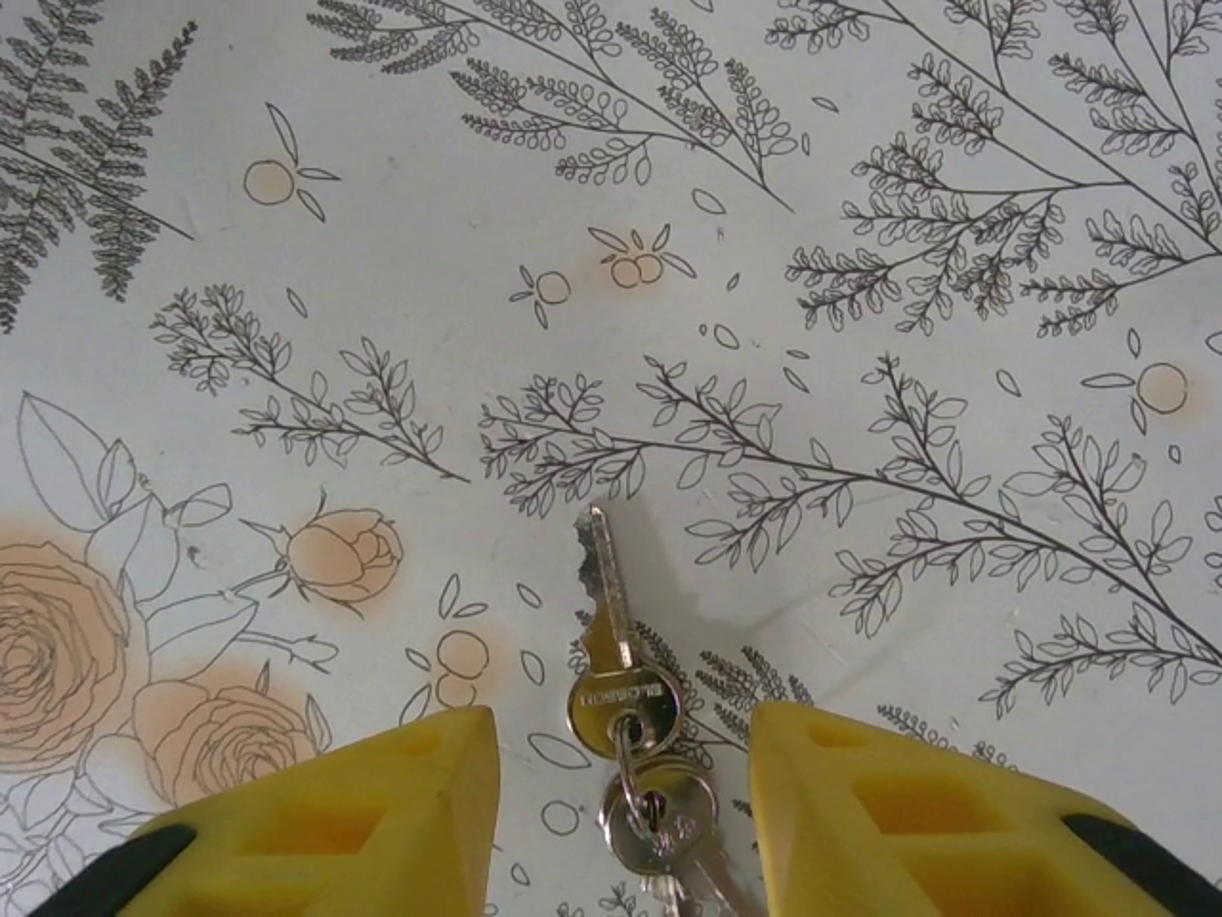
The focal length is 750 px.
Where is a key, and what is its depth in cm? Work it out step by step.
Pixel: (680, 849)
Opposite edges: (631, 869), (717, 833)
Size in pixels = √((717 - 631)² + (869 - 833)²) = 93 px
Physical size ≈ 1.6 cm
Distance from the camera = focal length × physical size / size in pixels = 750 × 1.6 / 93 = 12.9 cm
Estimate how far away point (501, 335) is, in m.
0.128
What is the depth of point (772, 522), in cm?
12.8
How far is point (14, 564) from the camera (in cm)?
12.5
